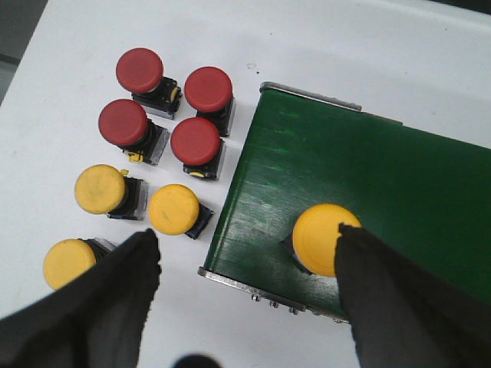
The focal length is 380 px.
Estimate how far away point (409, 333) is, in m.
0.079
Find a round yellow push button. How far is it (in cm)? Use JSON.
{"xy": [70, 257], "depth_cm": 27.6}
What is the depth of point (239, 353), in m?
0.327
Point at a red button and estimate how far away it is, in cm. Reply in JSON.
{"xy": [209, 86], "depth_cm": 29.8}
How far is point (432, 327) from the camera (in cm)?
7.1
